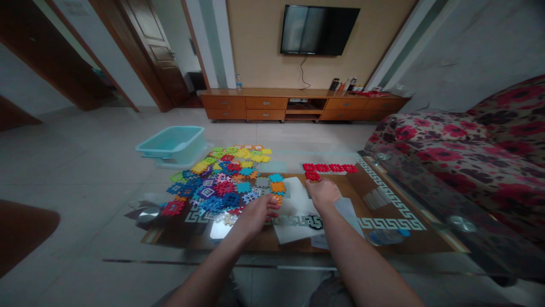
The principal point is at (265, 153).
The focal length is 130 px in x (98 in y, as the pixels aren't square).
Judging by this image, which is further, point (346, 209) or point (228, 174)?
point (346, 209)

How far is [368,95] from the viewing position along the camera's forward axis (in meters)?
1.68

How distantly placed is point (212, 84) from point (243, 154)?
1.76 m

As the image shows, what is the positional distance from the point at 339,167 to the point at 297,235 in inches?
15.88

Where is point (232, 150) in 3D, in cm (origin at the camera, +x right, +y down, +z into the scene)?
(-16.9, -1.9, 67.3)

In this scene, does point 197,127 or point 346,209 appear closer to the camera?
point 197,127

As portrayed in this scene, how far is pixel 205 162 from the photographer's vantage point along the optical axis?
572 mm

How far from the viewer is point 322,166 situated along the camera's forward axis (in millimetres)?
583

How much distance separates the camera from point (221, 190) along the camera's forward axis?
1.518 feet

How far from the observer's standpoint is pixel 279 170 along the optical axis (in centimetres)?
56.8

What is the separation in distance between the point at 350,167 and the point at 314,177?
19.7cm

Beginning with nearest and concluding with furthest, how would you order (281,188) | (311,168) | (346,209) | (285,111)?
1. (281,188)
2. (311,168)
3. (346,209)
4. (285,111)

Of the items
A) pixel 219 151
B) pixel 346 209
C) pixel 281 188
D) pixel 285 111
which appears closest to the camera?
pixel 281 188

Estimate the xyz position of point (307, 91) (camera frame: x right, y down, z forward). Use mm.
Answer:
(595, -1143, 1874)

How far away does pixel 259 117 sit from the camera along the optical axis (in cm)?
181.6

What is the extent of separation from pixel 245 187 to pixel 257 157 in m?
0.20

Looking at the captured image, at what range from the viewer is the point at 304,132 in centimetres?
176.1

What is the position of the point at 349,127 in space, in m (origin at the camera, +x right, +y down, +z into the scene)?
(1.209, -0.481, 1.903)

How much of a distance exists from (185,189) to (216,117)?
1.58 m

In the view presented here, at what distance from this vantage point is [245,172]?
52.7 cm

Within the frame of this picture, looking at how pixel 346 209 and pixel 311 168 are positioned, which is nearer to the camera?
pixel 311 168

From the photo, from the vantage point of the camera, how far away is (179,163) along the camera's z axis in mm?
540

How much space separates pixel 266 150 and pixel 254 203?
43.6 cm
